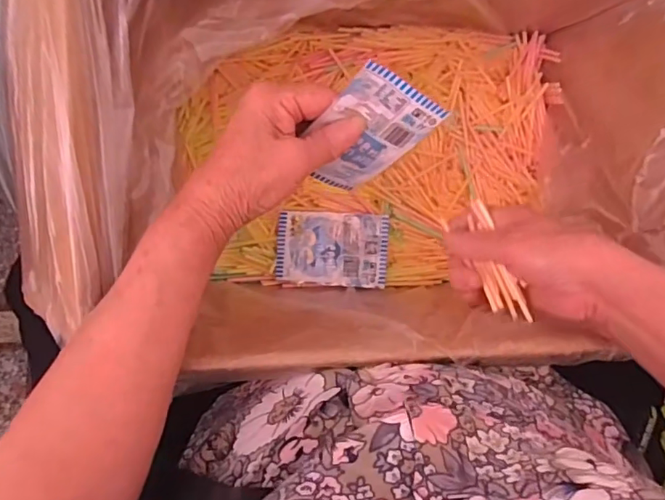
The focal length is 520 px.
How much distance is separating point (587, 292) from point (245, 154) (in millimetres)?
229

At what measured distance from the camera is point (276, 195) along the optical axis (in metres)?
0.310

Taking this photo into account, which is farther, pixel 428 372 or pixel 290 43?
pixel 290 43

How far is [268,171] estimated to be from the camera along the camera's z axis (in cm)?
30.1

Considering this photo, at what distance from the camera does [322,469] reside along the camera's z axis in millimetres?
234

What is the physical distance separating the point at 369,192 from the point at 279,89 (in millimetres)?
227

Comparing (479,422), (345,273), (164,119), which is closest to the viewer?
(479,422)

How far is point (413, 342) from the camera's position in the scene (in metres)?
0.332

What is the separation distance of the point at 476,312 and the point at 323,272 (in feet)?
0.541

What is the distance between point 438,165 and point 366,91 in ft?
0.744

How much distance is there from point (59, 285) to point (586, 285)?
319 mm

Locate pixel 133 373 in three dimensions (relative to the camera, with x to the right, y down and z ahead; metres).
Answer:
(-0.104, 0.064, 0.268)

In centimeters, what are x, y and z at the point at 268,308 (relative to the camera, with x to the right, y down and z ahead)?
(-4.8, 4.4, 38.6)

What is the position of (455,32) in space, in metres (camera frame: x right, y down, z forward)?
(0.125, -0.220, 0.522)

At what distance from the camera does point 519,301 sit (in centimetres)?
37.9

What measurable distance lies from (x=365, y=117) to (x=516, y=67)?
0.928ft

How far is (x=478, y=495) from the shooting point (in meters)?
0.225

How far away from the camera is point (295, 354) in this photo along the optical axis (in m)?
0.322

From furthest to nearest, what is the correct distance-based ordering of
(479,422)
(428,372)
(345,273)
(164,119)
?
(345,273), (164,119), (428,372), (479,422)

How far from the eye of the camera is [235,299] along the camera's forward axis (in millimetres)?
407

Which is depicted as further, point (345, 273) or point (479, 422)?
point (345, 273)

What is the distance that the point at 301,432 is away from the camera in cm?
28.6
